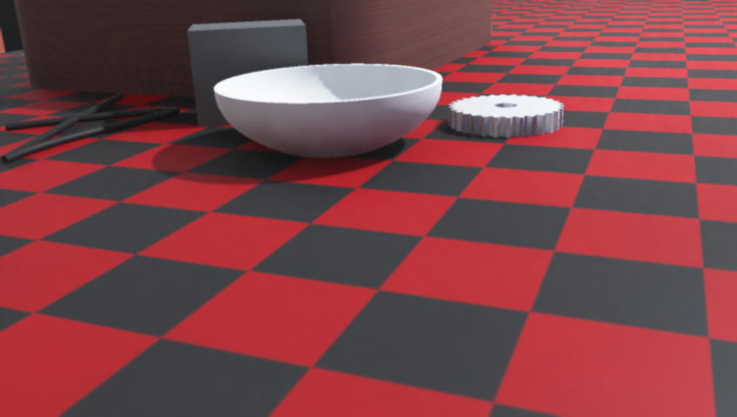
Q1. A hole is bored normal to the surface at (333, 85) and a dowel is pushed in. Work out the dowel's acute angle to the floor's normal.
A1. 65 degrees

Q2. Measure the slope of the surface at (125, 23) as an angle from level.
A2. 90 degrees

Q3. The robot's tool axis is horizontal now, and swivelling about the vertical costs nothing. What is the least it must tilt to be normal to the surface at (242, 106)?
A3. 4 degrees

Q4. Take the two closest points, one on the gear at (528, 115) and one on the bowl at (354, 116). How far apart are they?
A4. 1.4 centimetres

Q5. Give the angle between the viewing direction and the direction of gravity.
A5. 71 degrees

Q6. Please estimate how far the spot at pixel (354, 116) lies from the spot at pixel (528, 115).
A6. 8.9 centimetres

